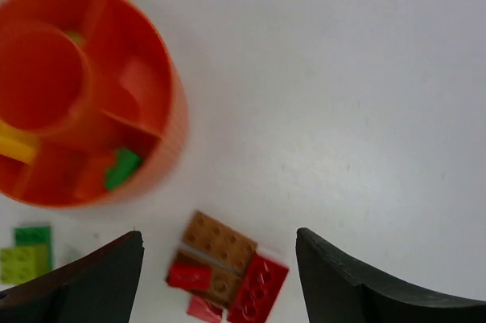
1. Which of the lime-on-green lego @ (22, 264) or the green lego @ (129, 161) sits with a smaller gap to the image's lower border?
the lime-on-green lego
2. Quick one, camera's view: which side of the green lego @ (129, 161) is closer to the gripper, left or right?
right
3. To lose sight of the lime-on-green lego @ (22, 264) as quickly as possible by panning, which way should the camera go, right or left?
right
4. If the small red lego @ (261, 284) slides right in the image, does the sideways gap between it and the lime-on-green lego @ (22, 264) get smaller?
no
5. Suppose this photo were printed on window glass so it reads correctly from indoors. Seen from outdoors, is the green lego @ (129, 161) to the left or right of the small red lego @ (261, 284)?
right
